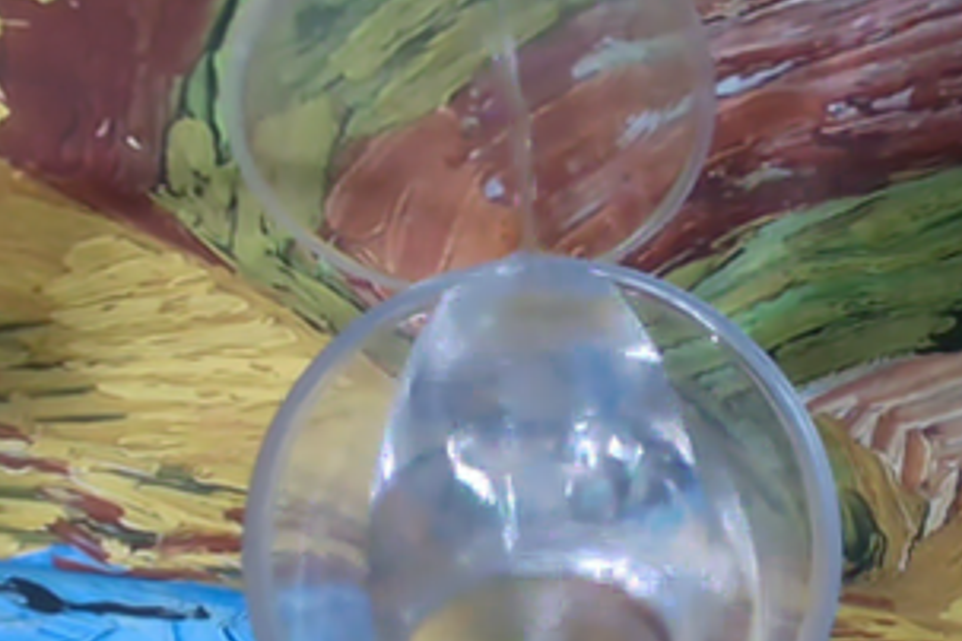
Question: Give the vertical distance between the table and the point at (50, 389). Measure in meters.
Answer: 0.000 meters

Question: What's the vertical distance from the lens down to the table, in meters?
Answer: 0.272 meters

